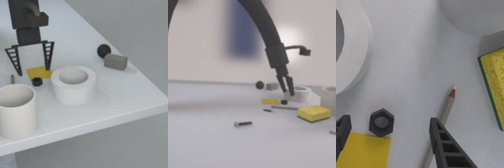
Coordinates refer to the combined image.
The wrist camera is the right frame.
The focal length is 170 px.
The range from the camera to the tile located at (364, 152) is 18.8 cm.
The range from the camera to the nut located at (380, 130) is 18.3 cm.
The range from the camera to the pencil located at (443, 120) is 19.4 cm.
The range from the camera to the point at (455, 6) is 16.4 cm.
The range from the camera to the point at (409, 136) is 19.8 cm.
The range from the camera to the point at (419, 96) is 19.6 cm.
